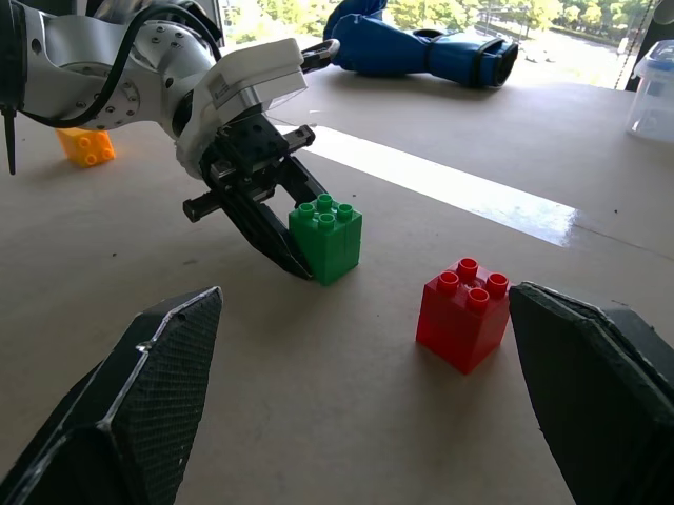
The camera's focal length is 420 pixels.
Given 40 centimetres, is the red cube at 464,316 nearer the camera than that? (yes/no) yes
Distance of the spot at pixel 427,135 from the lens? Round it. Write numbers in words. forty-two centimetres
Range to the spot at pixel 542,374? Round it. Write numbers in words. eight centimetres
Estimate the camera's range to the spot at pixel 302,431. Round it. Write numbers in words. seventeen centimetres
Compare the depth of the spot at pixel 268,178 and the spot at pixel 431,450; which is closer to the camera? the spot at pixel 431,450
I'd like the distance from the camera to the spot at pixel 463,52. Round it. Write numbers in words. fifty-two centimetres
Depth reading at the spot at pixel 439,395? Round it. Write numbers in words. eighteen centimetres
